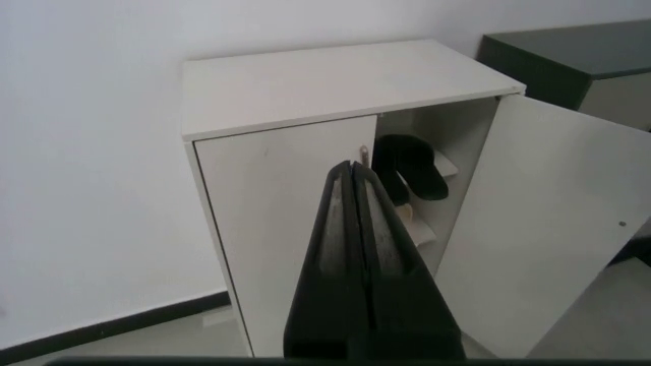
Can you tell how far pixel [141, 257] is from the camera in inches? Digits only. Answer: 33.5
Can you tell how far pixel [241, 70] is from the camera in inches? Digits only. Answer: 21.7
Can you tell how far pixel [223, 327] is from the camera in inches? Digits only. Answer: 40.1
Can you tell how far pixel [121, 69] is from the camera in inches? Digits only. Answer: 23.1
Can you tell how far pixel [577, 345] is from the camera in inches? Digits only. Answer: 42.3
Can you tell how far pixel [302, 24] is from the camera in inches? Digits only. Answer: 25.2
